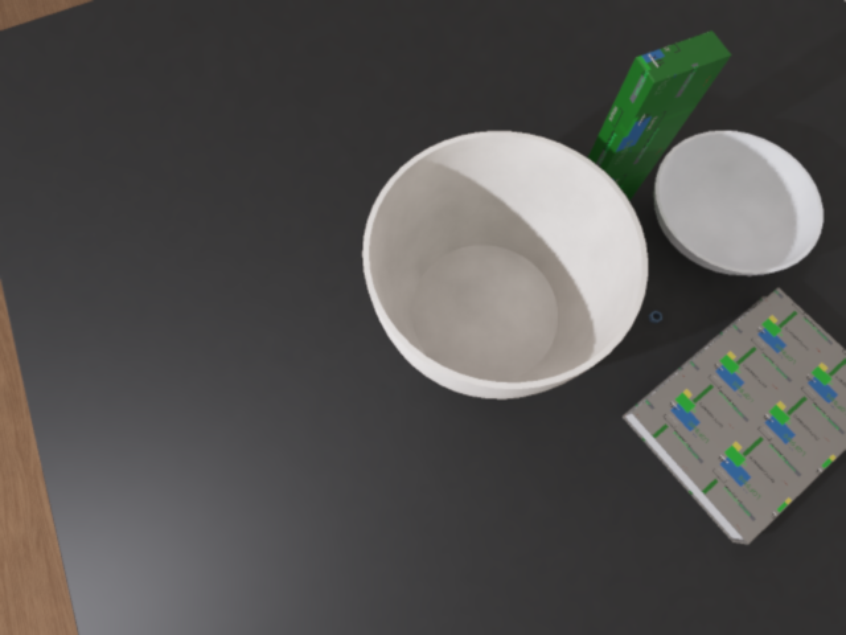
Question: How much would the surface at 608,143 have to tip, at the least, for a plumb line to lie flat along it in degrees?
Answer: 0

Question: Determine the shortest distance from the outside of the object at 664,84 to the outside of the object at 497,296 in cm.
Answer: 2.9

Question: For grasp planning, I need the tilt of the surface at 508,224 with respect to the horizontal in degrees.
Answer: 71

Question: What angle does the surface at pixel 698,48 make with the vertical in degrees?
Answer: 90

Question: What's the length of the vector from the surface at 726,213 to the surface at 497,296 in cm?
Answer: 24.3

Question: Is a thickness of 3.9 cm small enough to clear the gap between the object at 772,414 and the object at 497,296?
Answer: yes

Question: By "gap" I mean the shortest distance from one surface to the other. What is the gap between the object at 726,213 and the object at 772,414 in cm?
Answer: 1.8

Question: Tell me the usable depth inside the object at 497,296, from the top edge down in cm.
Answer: 12.7

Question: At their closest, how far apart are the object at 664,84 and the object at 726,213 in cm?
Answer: 1.1

